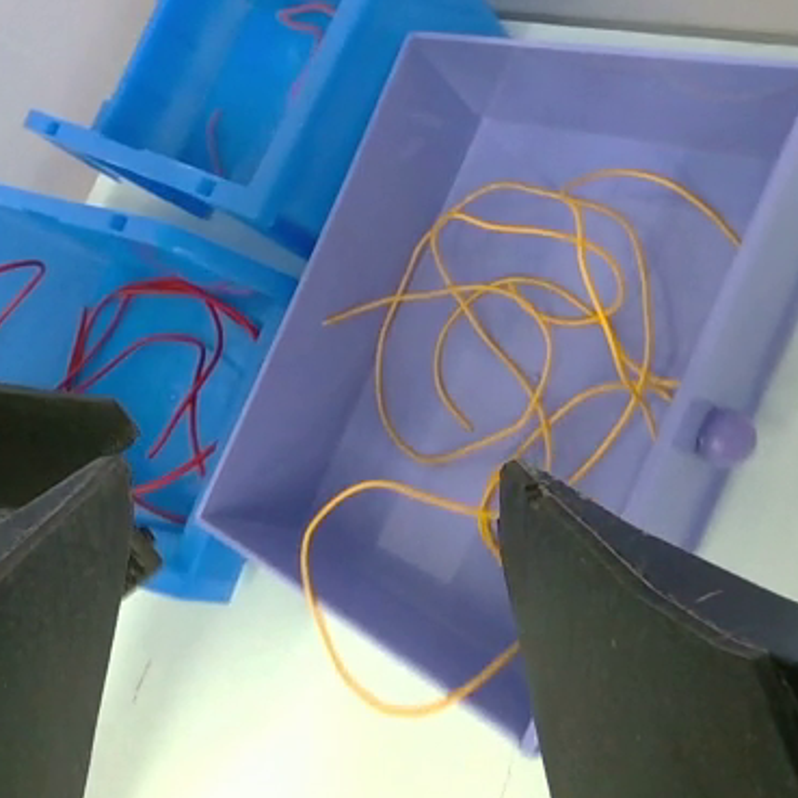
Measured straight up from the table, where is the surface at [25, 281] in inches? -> About 2.8 inches
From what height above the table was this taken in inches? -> About 12.7 inches
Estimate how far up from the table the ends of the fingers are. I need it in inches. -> About 8.2 inches
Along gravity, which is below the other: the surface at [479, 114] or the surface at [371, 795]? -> The surface at [371, 795]
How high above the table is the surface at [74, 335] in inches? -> About 1.0 inches
